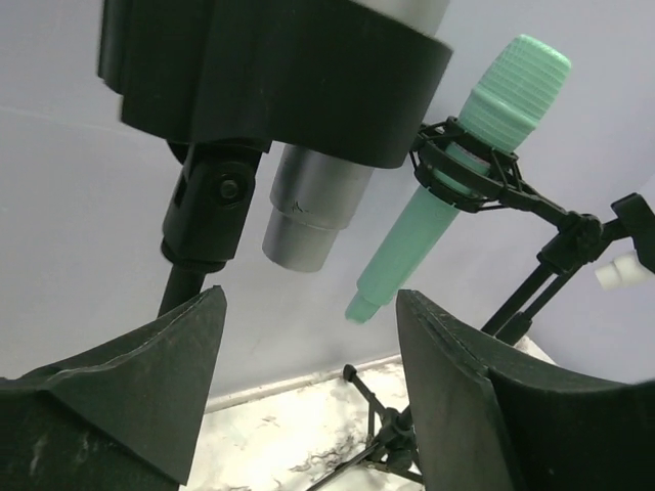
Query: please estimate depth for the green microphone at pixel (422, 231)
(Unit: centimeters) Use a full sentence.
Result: The distance between the camera and the green microphone at pixel (422, 231) comes out to 27.8 centimeters.
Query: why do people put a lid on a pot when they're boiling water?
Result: the lid keeps the heat in so the water boils faster.
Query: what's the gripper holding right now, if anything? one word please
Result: nothing
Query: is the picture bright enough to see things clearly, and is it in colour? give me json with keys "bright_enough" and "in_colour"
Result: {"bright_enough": true, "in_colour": true}
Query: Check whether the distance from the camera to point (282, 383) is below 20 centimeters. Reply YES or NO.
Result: NO
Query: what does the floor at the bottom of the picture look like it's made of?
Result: marble or similar stone
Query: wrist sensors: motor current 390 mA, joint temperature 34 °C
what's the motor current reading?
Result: 390 mA
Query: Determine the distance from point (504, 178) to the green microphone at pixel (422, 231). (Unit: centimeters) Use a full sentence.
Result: The Euclidean distance from point (504, 178) to the green microphone at pixel (422, 231) measures 6.6 centimeters.
